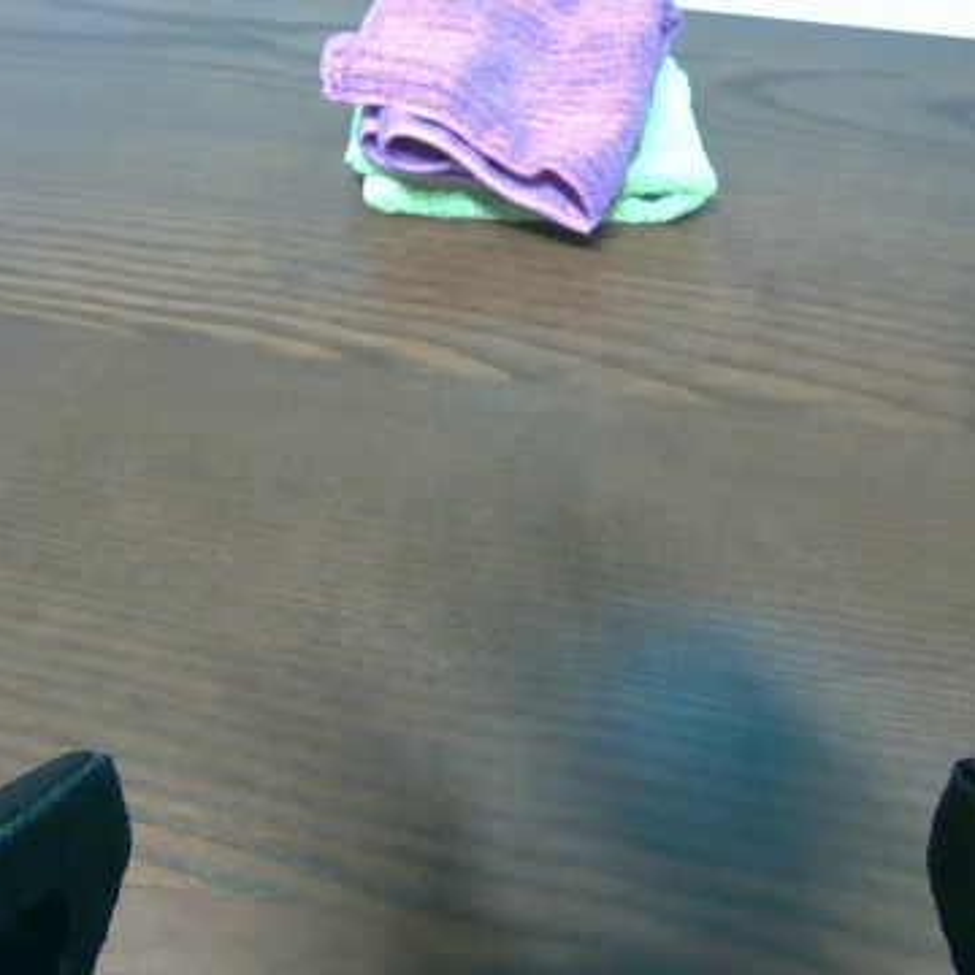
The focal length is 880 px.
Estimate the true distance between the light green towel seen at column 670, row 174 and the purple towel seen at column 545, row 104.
5.9 centimeters
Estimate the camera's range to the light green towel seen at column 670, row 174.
36.9 centimeters
